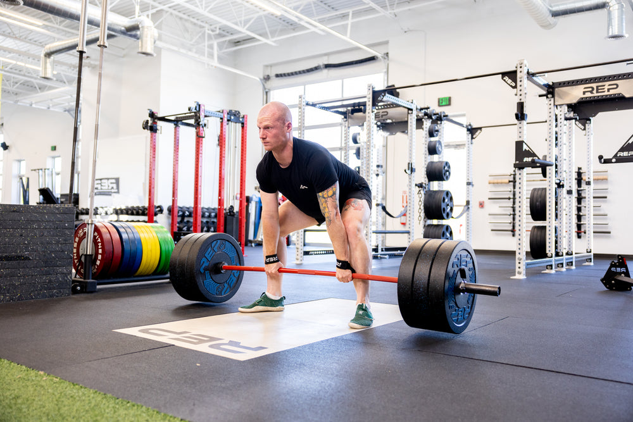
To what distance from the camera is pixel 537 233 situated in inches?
232

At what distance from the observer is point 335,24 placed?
30.3ft

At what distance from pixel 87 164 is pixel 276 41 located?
5347 mm

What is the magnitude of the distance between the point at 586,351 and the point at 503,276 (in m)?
3.13

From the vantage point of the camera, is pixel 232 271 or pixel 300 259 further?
pixel 300 259

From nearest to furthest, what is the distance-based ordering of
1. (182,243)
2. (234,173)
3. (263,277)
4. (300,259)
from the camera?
1. (182,243)
2. (263,277)
3. (300,259)
4. (234,173)

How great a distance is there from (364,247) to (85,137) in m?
11.0

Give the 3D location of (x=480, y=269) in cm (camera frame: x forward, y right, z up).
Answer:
(559, 185, -66)

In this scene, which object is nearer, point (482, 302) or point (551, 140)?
point (482, 302)

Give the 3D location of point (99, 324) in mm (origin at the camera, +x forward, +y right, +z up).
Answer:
(2236, -987, -517)

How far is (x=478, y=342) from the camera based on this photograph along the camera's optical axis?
1964 mm

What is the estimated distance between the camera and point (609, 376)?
4.92ft

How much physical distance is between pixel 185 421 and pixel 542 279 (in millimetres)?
4178

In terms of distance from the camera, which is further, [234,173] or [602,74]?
[234,173]

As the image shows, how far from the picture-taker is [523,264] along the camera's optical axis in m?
4.70

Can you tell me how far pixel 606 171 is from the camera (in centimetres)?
778

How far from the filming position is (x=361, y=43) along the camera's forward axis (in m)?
10.1

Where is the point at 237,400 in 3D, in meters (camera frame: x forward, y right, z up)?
(1.25, -0.20, -0.48)

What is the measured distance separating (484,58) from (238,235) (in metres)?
5.34

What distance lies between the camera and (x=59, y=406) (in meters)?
1.23

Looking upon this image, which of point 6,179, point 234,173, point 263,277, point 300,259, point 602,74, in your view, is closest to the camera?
point 263,277

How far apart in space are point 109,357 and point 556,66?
27.8ft

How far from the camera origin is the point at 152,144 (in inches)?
269
